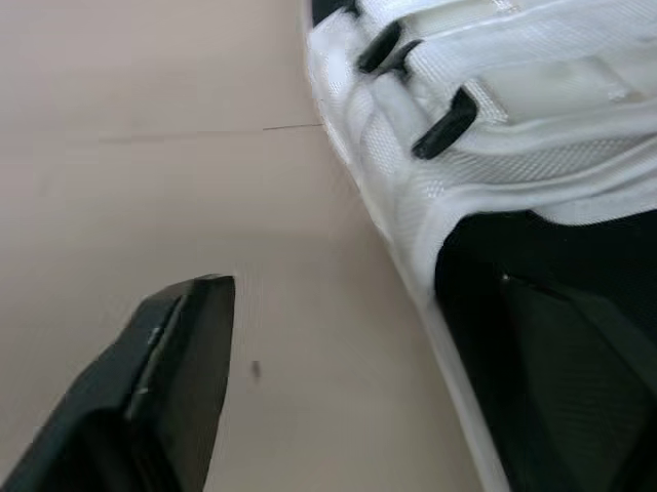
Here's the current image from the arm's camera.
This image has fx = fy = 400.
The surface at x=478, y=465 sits 80 millimeters from the camera.
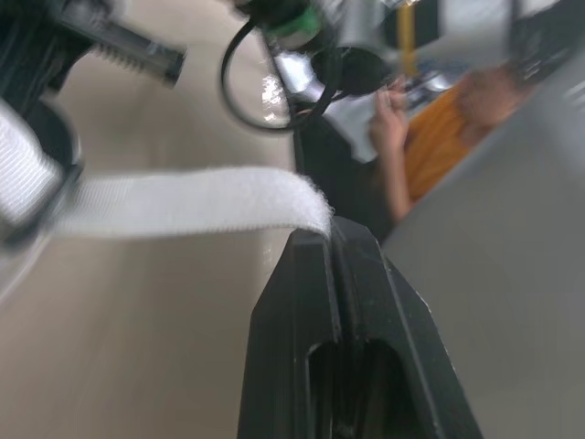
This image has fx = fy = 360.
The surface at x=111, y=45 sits 123 millimeters from the camera.
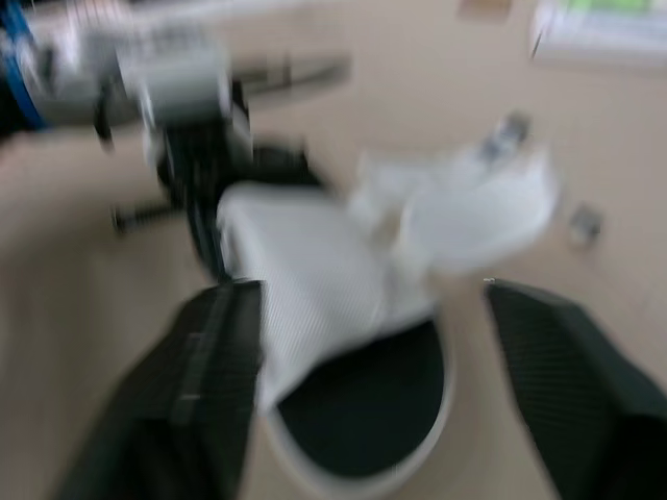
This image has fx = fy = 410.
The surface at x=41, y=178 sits 312 millimeters from the camera.
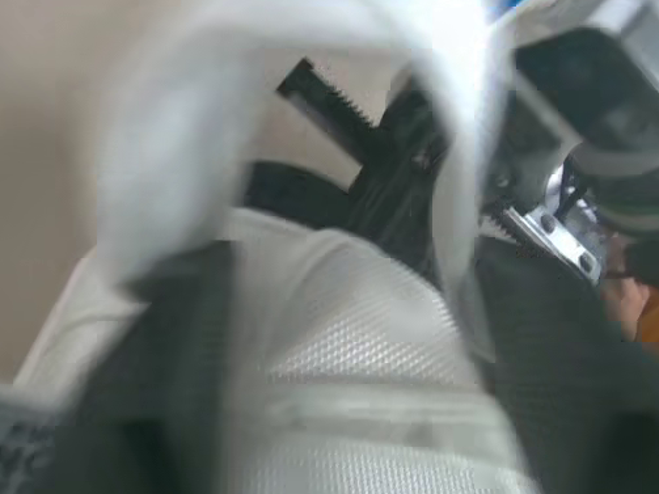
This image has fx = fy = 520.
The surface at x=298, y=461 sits 85 millimeters from the camera.
